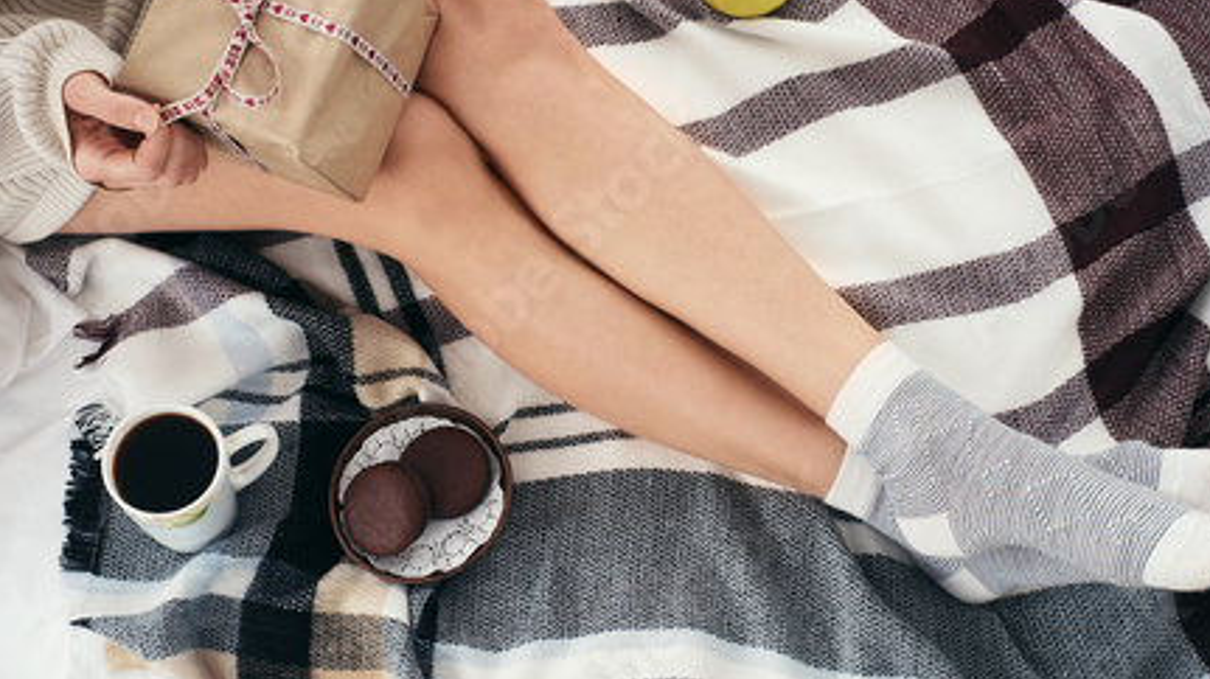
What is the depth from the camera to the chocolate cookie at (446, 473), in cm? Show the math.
Edge pixels: (428, 430), (471, 511)
Physical size across the line of sight ≈ 7.1 cm
Size in pixels = √((471 - 428)² + (511 - 430)²) = 92 px
Focal length ≈ 1130 px
Depth = focal length · physical size / size in pixels = 1130 · 7.1 / 92 = 87.2 cm
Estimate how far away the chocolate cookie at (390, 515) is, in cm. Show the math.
Edge pixels: (384, 463), (384, 557)
Physical size across the line of sight ≈ 7.1 cm
Size in pixels = 557 - 463 = 94 px
Depth = focal length · physical size / size in pixels = 1130 · 7.1 / 94 = 85.4 cm
